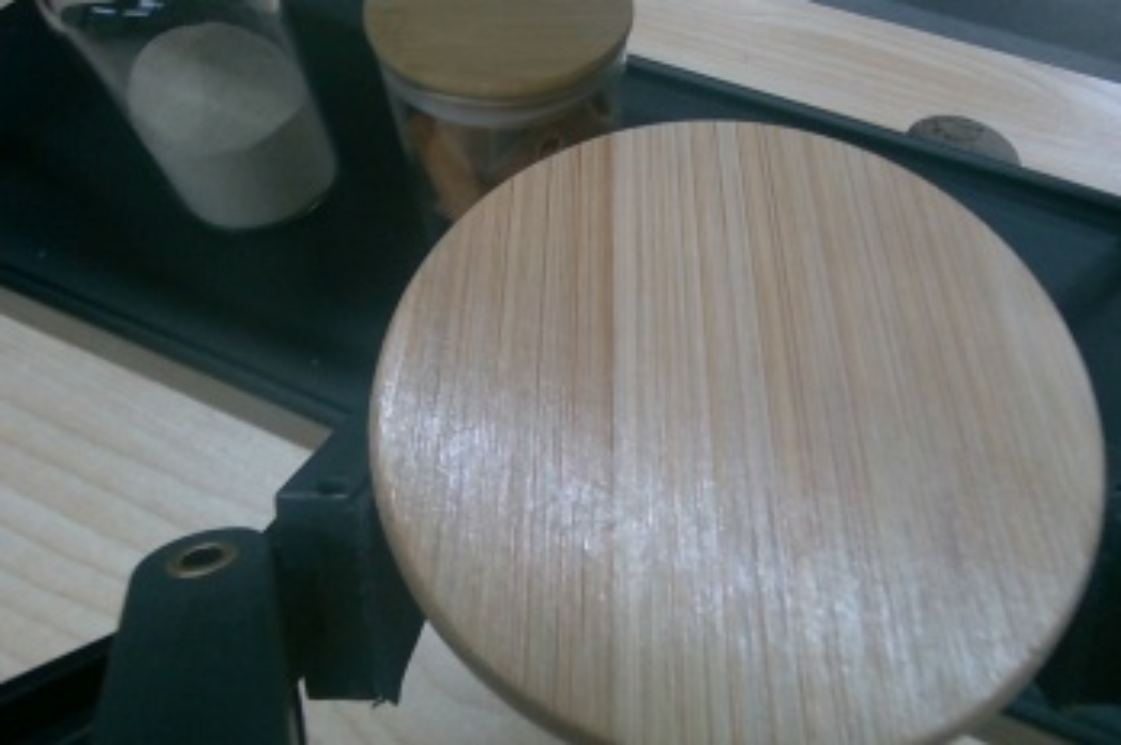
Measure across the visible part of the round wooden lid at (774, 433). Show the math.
True size ≈ 6.1 cm
Endpoints: (370, 433), (1100, 433)
Size in pixels = 1100 − 370 = 730 px
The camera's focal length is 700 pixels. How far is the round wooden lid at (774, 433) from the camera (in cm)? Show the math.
Distance = focal length × true size / size in pixels = 700 × 6.1 / 730 = 5.8 cm
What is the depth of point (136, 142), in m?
0.267
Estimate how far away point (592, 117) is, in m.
0.181
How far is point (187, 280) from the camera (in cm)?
23.3
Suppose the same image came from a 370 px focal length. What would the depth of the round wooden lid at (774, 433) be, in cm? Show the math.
Distance = focal length × true size / size in pixels = 370 × 6.1 / 730 = 3.1 cm
